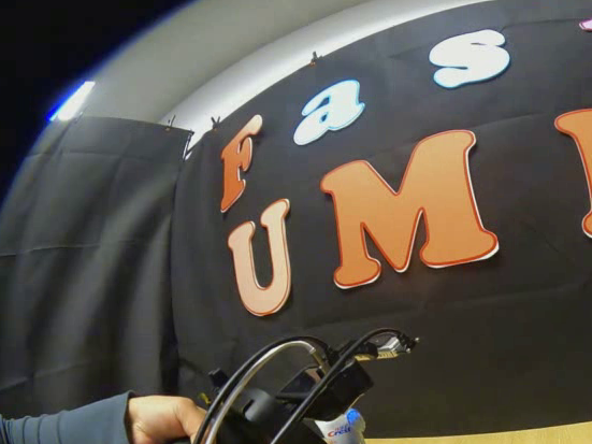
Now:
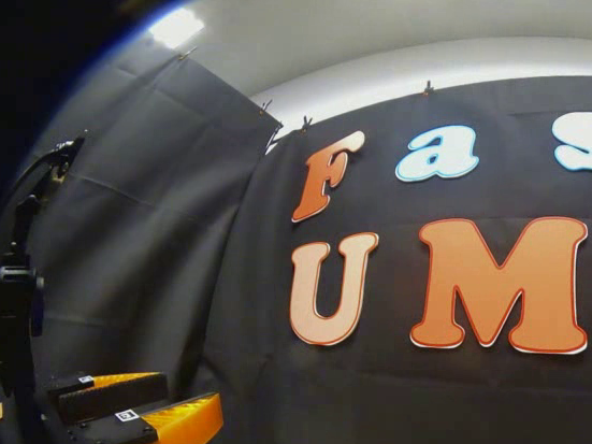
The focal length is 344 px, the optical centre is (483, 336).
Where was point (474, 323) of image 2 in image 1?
[386, 252]
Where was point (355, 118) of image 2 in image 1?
[255, 104]
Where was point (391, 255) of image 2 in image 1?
[303, 213]
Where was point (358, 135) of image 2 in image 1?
[256, 119]
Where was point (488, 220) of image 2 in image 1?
[380, 155]
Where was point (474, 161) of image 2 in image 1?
[360, 107]
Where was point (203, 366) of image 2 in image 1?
[183, 366]
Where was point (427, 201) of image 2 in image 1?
[325, 156]
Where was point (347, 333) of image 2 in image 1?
[286, 296]
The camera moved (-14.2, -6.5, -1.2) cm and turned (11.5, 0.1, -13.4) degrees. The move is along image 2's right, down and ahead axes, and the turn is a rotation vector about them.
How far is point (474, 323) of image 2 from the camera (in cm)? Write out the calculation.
Same point in image 1: (386, 252)
Lens distortion: too large to triangulate
Estimated depth ~ 69.6 cm
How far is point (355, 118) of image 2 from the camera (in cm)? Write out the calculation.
Same point in image 1: (255, 104)
Lens distortion: too large to triangulate
Estimated depth ~ 93.4 cm
